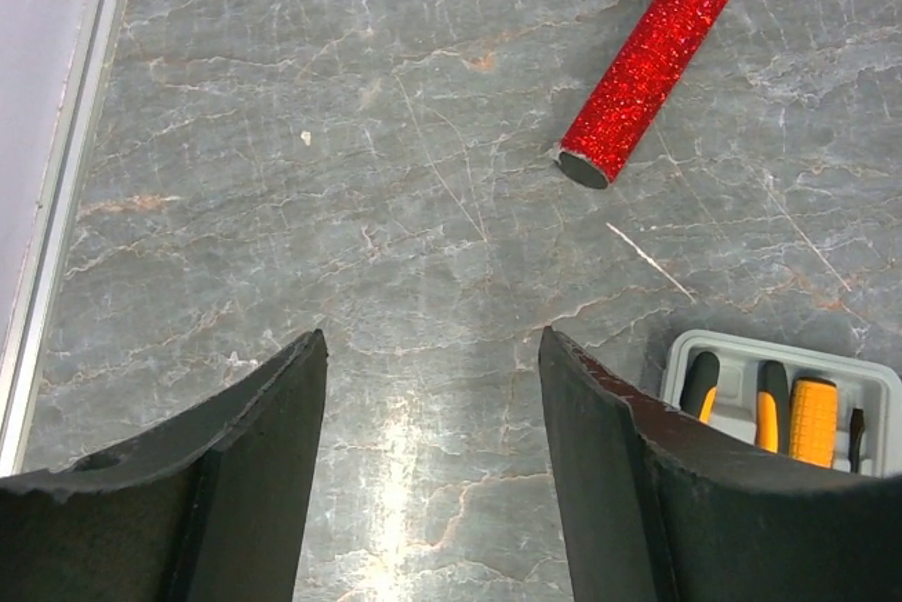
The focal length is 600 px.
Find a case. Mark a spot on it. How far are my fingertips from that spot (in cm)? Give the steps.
Where the fingertips would meet: at (433, 347), depth: about 14.9 cm
Case: at (868, 381), depth: about 31.9 cm
Forward = object depth - fingertip depth = 31.9 - 14.9 = 17.0 cm
Right of the fingertips: about 23.2 cm
Down from the fingertips: about 4.0 cm
Distance = sqrt(forward^2 + right^2 + down^2) = sqrt(17.0^2 + 23.2^2 + 4.0^2) = 29.0 cm
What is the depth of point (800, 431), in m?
0.31
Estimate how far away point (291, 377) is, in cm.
11.0
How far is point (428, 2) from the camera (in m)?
0.40
